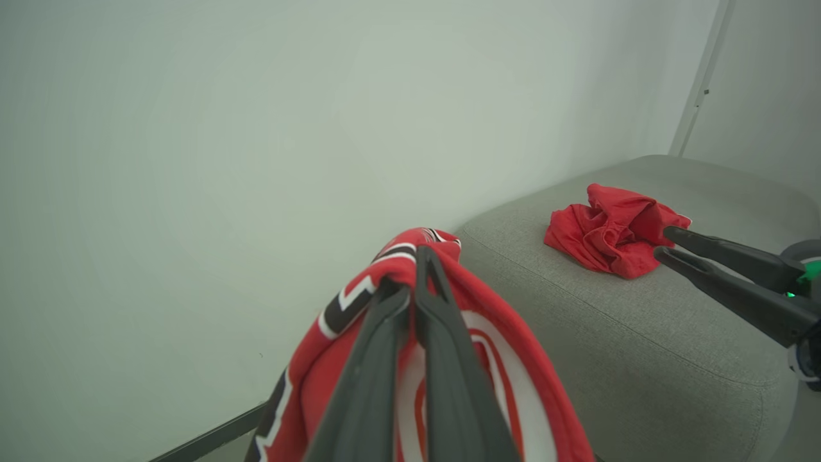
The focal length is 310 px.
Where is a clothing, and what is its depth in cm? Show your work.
Pixel: (605, 233)
Endpoints: (592, 270), (636, 192)
Size in the image = √((636 − 592)² + (270 − 192)²) = 90 px
Real size ≈ 12.8 cm
Depth = focal length × real size ÷ size in the image = 310 × 12.8 ÷ 90 = 44.1 cm
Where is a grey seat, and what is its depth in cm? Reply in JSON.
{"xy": [677, 376], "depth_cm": 37.1}
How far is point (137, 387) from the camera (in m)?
0.44
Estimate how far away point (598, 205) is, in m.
0.48
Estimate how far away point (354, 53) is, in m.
0.43
